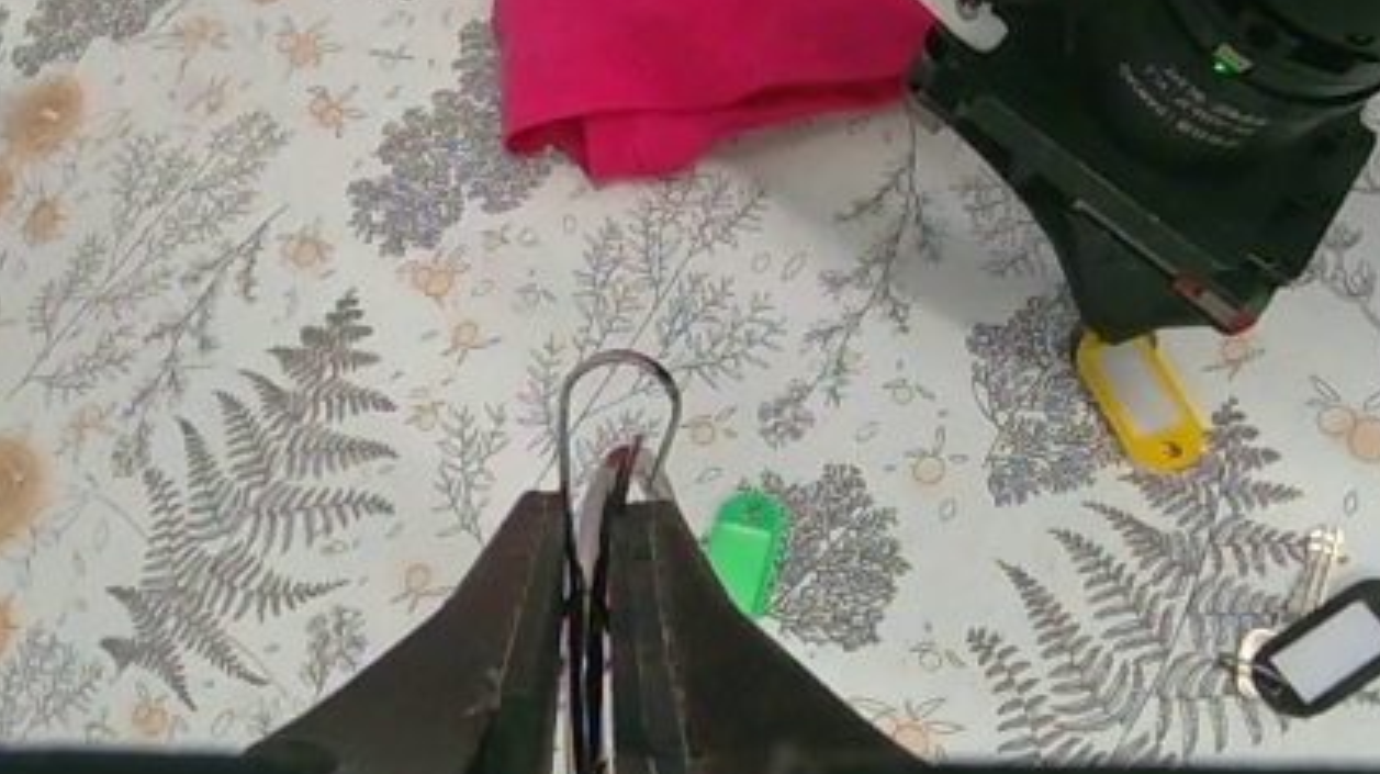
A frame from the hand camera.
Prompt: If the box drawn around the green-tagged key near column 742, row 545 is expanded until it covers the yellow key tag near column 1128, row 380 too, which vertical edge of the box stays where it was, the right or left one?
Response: left

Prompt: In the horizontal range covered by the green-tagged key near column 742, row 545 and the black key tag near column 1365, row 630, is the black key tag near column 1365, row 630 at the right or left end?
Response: right

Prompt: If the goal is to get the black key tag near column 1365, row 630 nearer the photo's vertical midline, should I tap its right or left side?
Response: right

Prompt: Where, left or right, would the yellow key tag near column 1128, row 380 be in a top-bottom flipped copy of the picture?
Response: right

